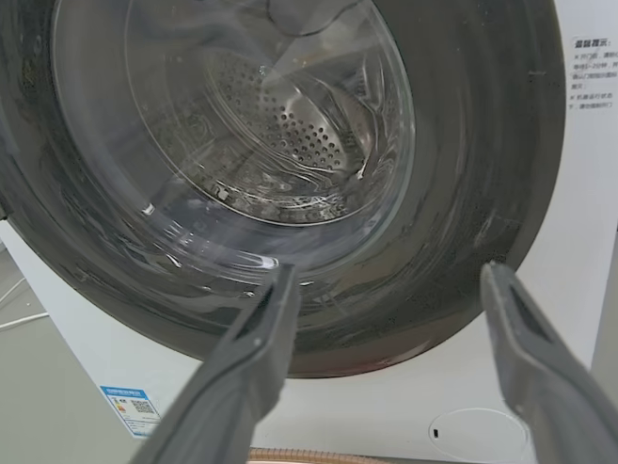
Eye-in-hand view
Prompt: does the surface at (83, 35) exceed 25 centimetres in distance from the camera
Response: Yes

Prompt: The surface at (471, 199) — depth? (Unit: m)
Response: I'd say 0.329 metres.

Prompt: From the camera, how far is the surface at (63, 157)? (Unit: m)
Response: Close to 0.453 metres.

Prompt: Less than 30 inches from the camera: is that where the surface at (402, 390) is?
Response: Yes

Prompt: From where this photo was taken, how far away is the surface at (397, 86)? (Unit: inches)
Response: Approximately 13.3 inches.

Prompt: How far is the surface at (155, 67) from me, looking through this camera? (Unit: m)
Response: That's 0.435 metres.

